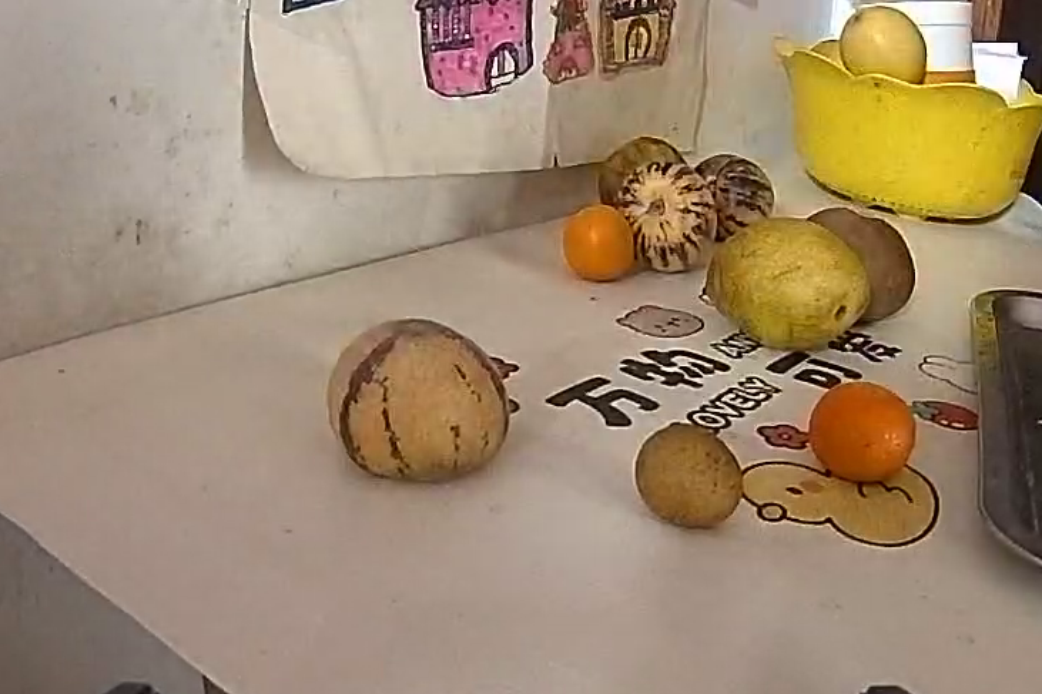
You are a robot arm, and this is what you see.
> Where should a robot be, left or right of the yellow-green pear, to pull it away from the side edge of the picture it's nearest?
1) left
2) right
1
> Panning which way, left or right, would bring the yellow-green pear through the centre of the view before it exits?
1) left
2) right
2
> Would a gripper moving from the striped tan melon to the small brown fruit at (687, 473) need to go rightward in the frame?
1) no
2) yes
2
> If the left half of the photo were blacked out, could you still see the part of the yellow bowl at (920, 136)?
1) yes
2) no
1
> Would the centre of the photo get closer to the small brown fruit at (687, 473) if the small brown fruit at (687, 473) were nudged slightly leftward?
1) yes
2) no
1
